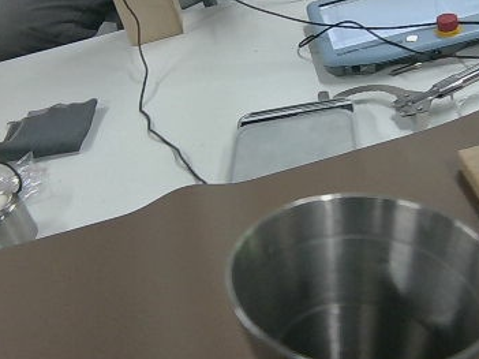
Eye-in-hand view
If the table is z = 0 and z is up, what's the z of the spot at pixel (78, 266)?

0.0 inches

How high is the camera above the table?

13.0 inches

